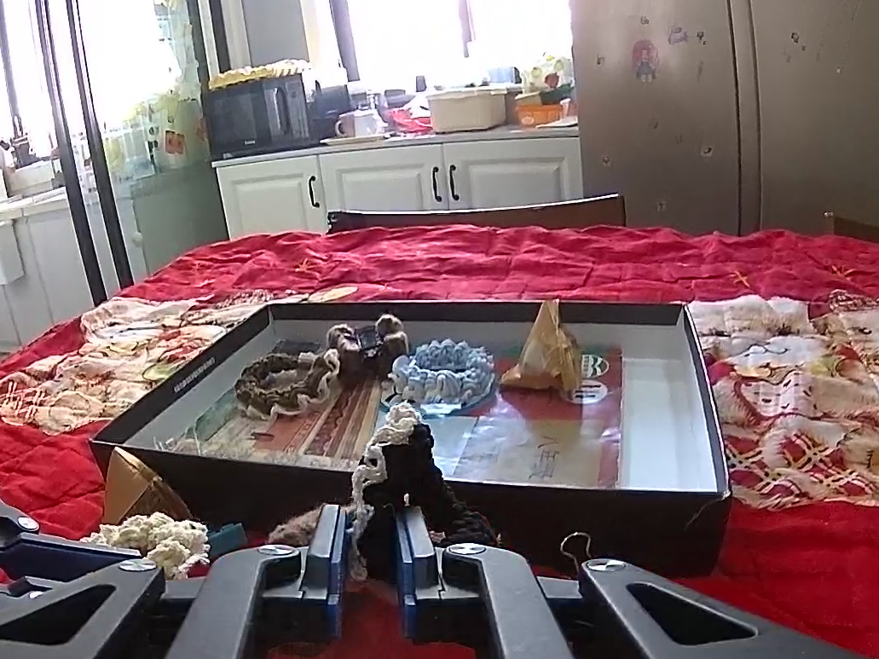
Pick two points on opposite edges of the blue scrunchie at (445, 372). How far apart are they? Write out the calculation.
Physical size ~ 6.5 cm
Opposite edges: (392, 370), (494, 374)
Size in the image = sqrt((494 - 392)**2 + (374 - 370)**2) = 102 px
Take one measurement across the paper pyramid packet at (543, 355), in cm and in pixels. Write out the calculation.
Physical size ~ 5.5 cm
Opposite edges: (540, 389), (550, 301)
Size in the image = sqrt((550 - 540)**2 + (389 - 301)**2) = 89 px
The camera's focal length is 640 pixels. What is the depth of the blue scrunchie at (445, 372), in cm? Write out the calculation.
Depth = focal length * physical size / size in the image = 640 * 6.5 / 102 = 40.8 cm
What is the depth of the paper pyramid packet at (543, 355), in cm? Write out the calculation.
Depth = focal length * physical size / size in the image = 640 * 5.5 / 89 = 39.6 cm
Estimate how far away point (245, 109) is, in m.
2.198
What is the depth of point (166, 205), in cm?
227.6
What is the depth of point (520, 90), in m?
1.987
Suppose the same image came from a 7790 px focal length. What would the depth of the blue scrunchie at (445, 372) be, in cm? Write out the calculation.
Depth = focal length * physical size / size in the image = 7790 * 6.5 / 102 = 496.4 cm
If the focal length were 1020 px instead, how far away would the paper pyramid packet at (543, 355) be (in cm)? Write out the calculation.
Depth = focal length * physical size / size in the image = 1020 * 5.5 / 89 = 63.0 cm
